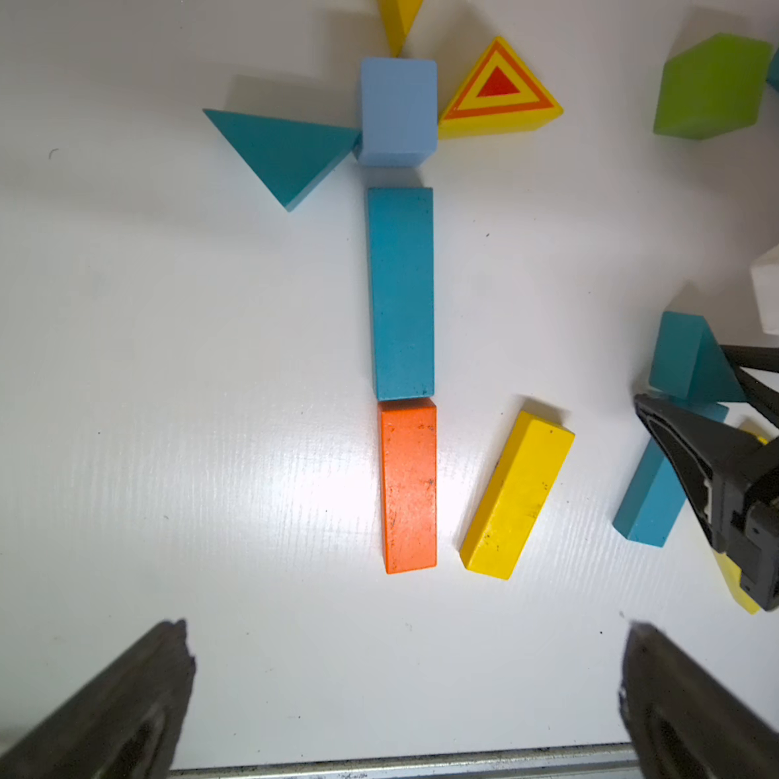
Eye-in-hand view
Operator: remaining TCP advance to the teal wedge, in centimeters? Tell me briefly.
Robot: Around 12.6 cm forward.
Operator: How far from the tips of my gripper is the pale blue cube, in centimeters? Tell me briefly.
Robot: 17.0 cm away.
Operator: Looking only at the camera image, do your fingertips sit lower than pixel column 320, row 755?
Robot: No.
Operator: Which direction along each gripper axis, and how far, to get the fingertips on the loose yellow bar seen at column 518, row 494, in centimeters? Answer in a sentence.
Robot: Move 6.2 cm right, 7.0 cm down and 13.5 cm forward.
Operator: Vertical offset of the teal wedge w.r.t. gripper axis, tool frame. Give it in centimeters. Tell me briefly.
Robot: A correction of 9.0 cm up.
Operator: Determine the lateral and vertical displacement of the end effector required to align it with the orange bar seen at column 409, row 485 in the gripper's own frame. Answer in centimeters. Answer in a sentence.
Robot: The in-plane displacement from the gripper axis to the orange bar seen at column 409, row 485 amounts to 0.1 cm right and 5.5 cm down.
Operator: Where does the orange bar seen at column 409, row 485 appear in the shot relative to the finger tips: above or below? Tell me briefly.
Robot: The orange bar seen at column 409, row 485 appears above the finger tips in the shot.
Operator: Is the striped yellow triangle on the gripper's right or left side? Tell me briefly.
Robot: Right, no doubt.
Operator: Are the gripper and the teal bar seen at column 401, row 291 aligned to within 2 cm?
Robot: no
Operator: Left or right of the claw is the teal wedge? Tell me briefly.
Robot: My answer: left.
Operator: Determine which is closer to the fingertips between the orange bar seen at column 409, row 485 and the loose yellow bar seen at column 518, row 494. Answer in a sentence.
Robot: That's the orange bar.
